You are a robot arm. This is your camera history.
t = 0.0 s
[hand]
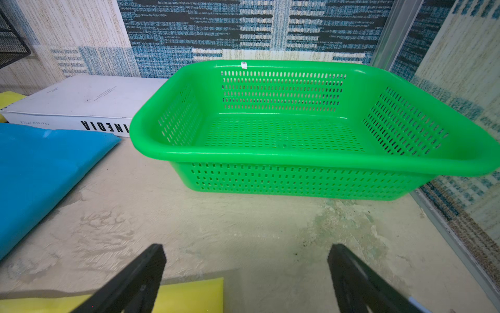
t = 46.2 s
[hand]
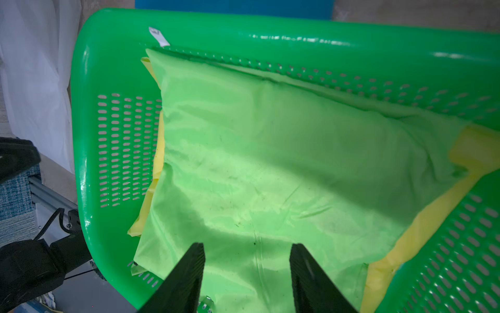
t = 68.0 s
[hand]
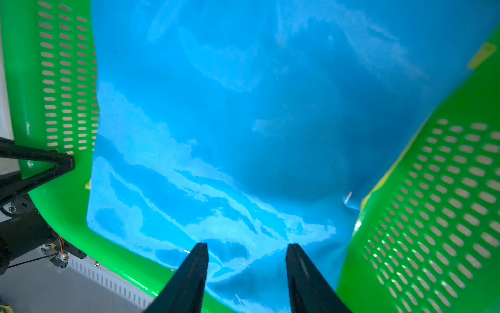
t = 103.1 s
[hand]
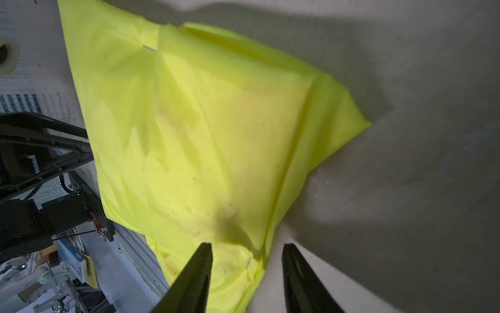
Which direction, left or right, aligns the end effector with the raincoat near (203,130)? Left.
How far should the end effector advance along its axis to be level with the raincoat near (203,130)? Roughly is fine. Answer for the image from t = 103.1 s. 0.02 m.
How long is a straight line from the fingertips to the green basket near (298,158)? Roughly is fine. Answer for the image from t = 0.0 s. 0.09 m.
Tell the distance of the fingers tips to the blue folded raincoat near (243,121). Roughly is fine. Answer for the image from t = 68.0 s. 0.08 m.
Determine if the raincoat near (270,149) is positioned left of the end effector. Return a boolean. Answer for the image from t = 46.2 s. False
